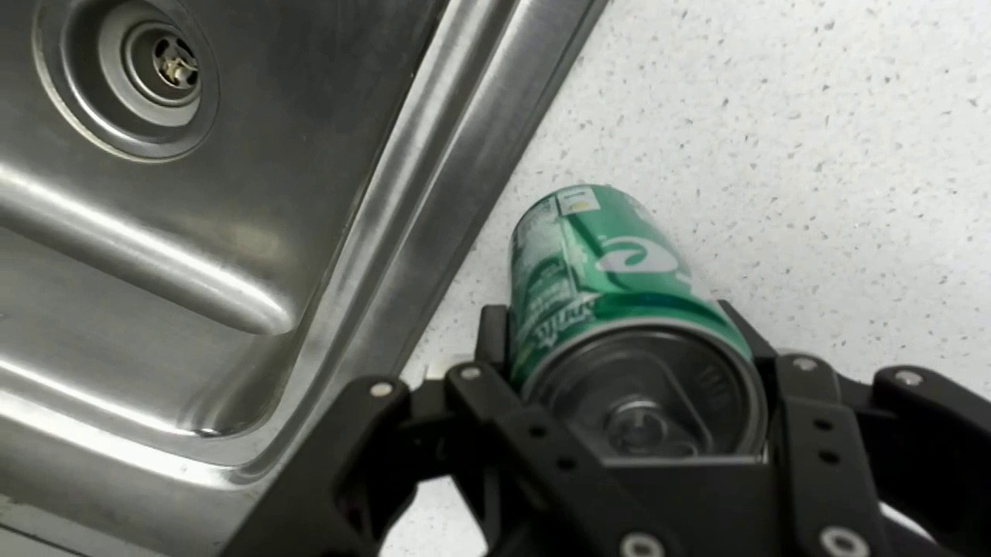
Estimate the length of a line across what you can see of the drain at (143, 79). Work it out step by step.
Actual span ≈ 11.4 cm
Endpoints: (42, 79), (217, 79)
Span in pixels = 217 - 42 = 175 px
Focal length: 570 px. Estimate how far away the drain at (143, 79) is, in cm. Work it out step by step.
Depth = focal length * actual span / span in pixels = 570 * 11.4 / 175 = 37.1 cm
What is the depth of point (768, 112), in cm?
22.6
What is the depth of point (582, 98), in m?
0.224
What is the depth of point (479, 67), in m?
0.201
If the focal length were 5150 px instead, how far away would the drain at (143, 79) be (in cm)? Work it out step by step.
Depth = focal length * actual span / span in pixels = 5150 * 11.4 / 175 = 335.5 cm
